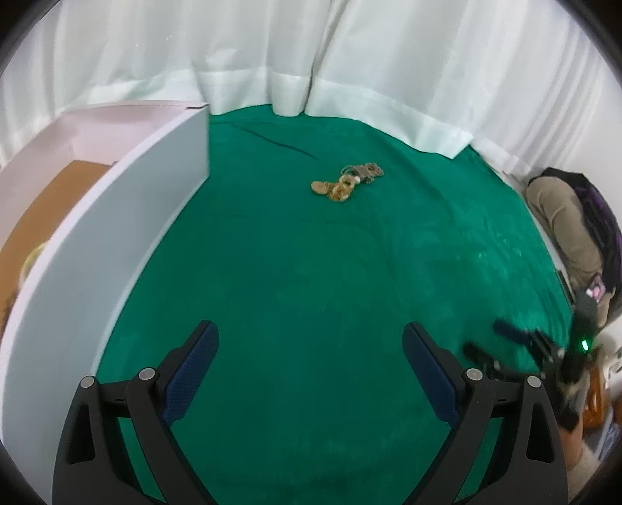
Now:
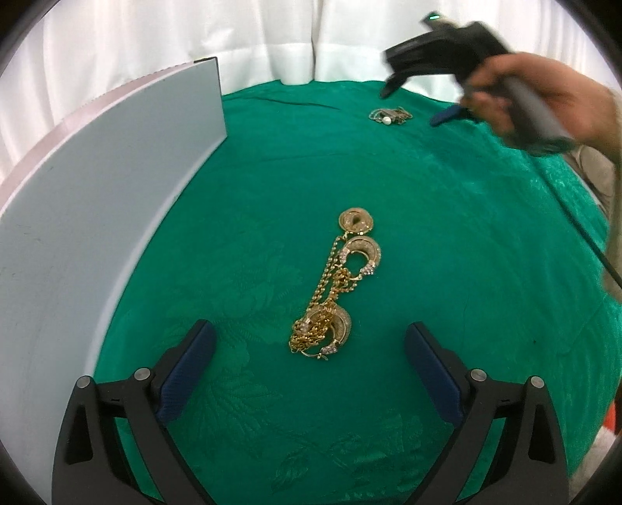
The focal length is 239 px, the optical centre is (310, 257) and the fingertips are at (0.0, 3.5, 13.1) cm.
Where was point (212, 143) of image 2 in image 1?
[195, 186]
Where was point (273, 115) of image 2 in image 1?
[255, 155]
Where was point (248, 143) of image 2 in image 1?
[226, 188]
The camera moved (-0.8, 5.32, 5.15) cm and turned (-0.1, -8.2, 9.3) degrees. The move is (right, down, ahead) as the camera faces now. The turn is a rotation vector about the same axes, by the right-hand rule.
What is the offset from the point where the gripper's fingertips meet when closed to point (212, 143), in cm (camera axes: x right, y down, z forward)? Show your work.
Same point in image 1: (195, 186)
Lens distortion: too large to triangulate
Depth ≈ 20.9 cm
Right of the camera ≈ -10.0 cm
Down from the camera ≈ -11.5 cm
From the fingertips = (right, down, depth) − fingertips = (-10.0, -11.5, 20.9) − (0.0, 3.5, 13.1) = (-10.0, -15.0, 7.8) cm
Is that point where the fingertips would close? no
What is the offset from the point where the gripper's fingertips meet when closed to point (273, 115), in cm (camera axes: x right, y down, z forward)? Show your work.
Same point in image 1: (255, 155)
Lens distortion: too large to triangulate
Depth ≈ 27.1 cm
Right of the camera ≈ -4.8 cm
Down from the camera ≈ -18.6 cm
From the fingertips = (right, down, depth) − fingertips = (-4.8, -18.6, 27.1) − (0.0, 3.5, 13.1) = (-4.8, -22.1, 14.0) cm
Is that point where the fingertips would close? no
